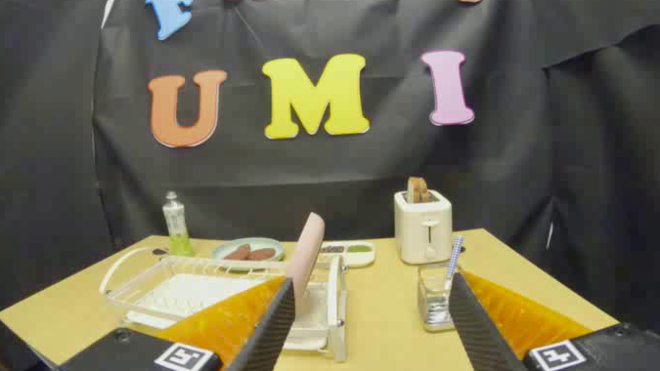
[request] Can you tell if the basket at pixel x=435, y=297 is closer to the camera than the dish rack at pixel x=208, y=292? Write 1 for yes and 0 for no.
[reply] 1
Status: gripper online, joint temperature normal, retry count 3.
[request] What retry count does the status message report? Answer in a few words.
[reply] 3 retries
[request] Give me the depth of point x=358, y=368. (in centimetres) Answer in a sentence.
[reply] The range from the camera to point x=358, y=368 is 37.0 cm.
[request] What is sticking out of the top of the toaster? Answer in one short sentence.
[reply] Slices of bread are sticking out of the top of the toaster.
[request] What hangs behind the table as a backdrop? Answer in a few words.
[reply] A black sheet with colourful letters
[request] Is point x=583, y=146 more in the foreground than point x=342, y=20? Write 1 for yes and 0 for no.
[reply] 1
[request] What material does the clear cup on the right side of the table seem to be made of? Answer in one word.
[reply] Glass
